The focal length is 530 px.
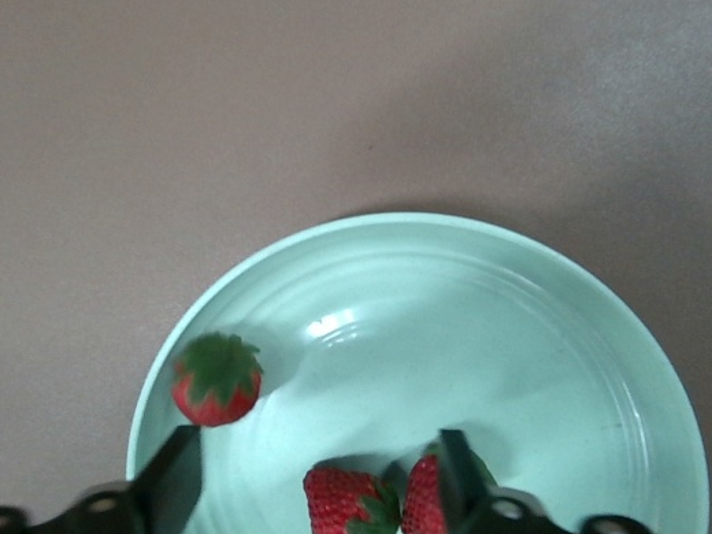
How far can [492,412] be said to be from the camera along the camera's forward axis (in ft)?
0.646

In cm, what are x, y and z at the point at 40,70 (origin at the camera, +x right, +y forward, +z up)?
(-12.5, 20.8, 7.8)

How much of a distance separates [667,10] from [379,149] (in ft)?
0.369

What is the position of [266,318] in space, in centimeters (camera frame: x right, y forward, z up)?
(-3.3, 19.7, -1.9)

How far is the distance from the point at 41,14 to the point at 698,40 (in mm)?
247

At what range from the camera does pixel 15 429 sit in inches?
8.65

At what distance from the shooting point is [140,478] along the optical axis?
0.404ft

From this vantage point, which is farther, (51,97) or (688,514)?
(51,97)

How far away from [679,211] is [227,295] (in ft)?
0.540

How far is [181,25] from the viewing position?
202 mm

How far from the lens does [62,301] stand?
0.703ft

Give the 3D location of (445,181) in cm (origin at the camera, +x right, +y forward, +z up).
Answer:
(3.3, 19.8, 3.2)

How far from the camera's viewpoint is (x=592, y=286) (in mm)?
171

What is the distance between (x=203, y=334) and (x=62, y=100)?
111 mm

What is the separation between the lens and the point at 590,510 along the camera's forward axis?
0.191 metres

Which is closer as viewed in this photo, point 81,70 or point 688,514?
point 688,514

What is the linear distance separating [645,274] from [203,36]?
188 millimetres

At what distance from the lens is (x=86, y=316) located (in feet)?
0.701

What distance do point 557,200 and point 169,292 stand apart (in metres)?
0.153

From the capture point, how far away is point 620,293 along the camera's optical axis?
7.67 inches
